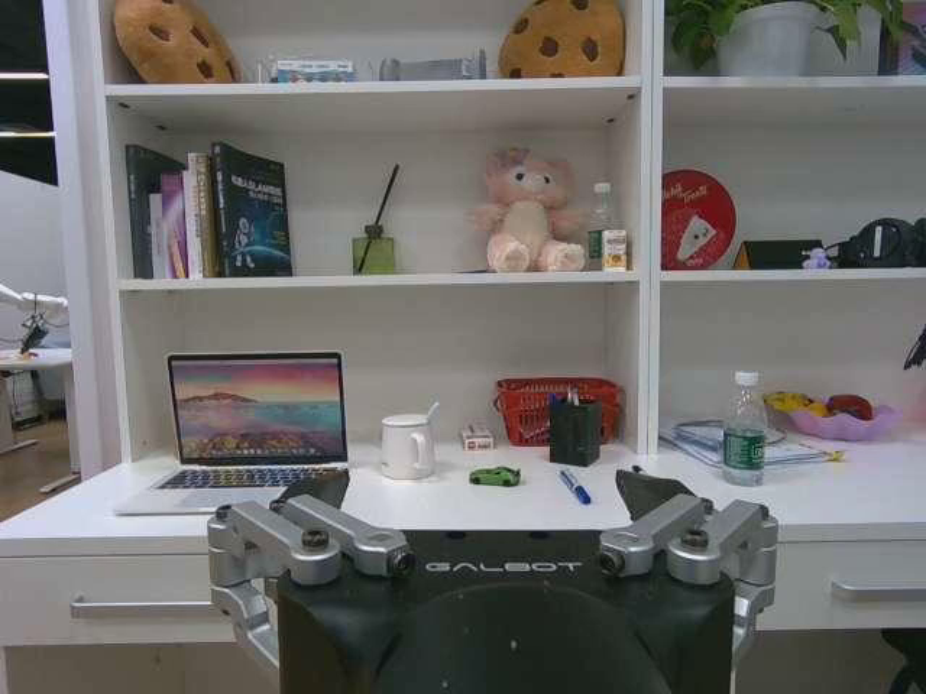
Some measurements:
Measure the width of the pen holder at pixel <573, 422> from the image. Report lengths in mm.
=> 89
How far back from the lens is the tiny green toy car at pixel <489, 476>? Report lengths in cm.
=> 91
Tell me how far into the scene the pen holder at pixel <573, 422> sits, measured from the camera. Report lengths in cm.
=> 100
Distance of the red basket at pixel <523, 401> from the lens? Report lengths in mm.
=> 1123
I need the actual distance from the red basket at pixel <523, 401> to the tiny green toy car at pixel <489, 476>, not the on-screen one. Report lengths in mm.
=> 248
